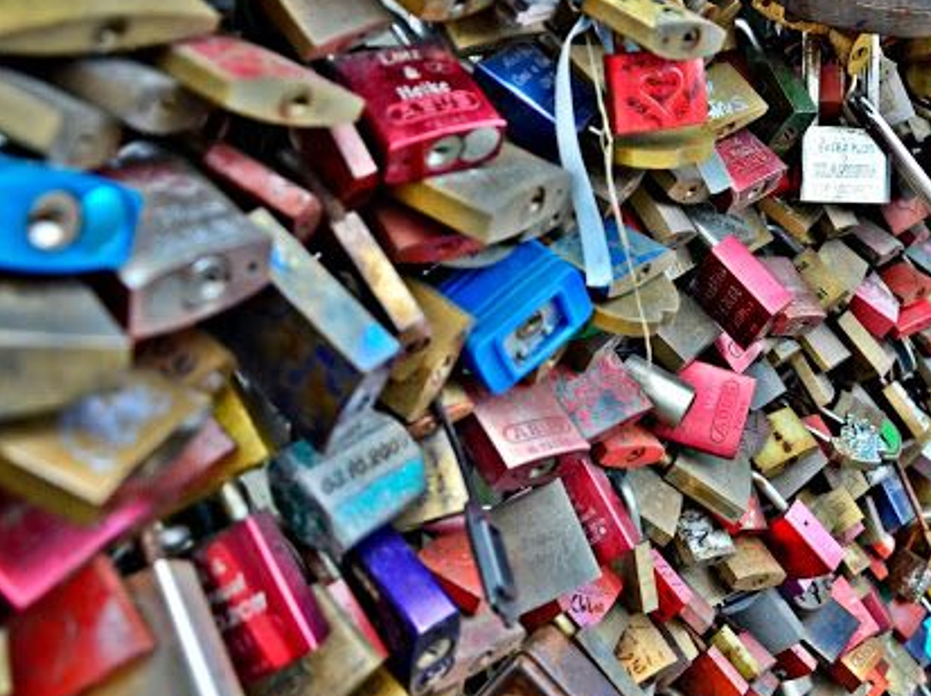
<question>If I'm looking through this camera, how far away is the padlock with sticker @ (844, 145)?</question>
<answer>75.3 cm</answer>
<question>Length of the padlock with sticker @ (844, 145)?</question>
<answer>6.8 cm</answer>
